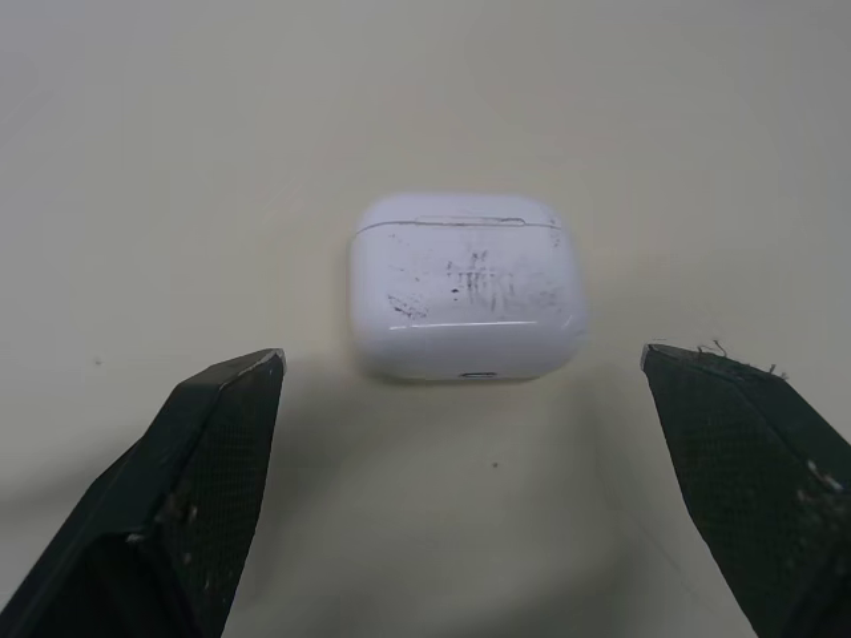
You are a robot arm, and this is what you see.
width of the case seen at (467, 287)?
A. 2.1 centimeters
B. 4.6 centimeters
B.

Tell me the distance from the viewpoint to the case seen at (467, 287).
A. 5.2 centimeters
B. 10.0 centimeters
B.

